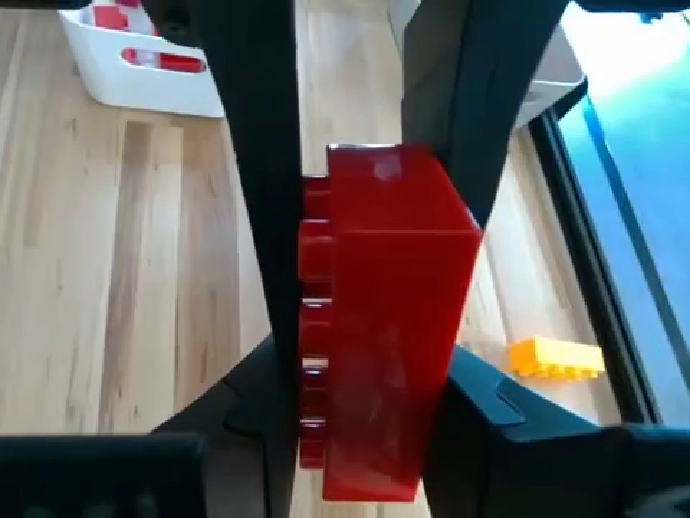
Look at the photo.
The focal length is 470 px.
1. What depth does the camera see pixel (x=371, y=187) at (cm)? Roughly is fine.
7 centimetres
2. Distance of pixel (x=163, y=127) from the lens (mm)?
368 millimetres
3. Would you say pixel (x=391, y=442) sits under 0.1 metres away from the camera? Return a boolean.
true
